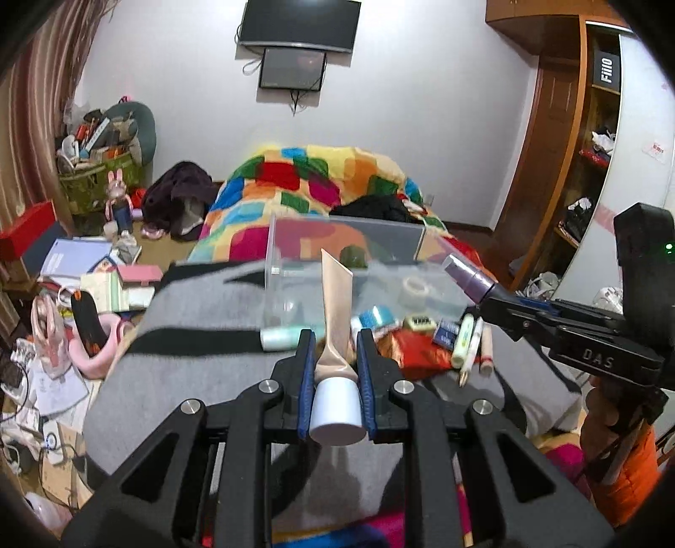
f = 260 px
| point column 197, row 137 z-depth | 1.41 m |
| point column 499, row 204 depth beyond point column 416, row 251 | 1.77 m |
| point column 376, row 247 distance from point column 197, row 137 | 1.69 m |
